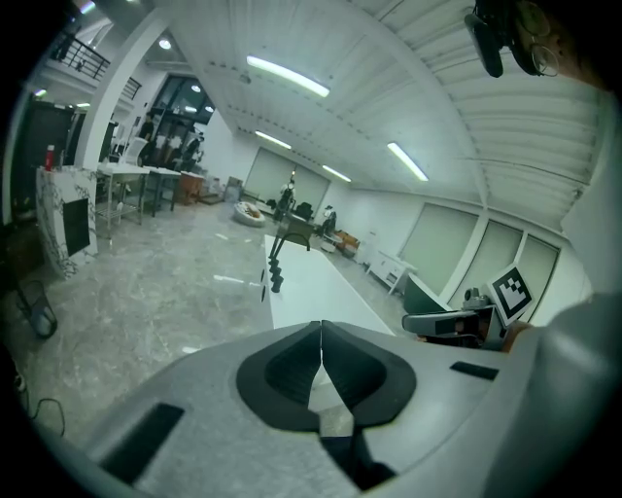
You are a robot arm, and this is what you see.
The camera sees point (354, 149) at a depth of 324.1cm.
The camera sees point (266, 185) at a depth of 564.8cm.
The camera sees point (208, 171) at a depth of 460.7cm.
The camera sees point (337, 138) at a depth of 306.0cm.
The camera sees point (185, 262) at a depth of 129.4cm.
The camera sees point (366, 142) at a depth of 269.5cm.
